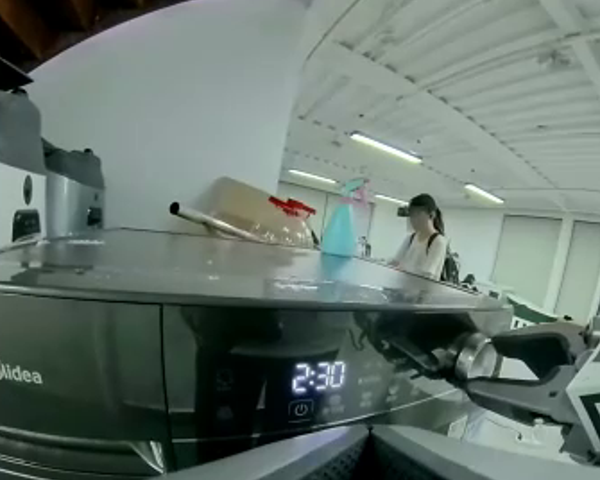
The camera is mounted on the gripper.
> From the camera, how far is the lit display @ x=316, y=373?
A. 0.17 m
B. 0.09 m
A
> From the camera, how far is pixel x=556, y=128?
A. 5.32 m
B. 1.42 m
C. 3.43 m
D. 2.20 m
D
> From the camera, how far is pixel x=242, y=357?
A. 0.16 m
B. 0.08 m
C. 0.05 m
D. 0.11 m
A
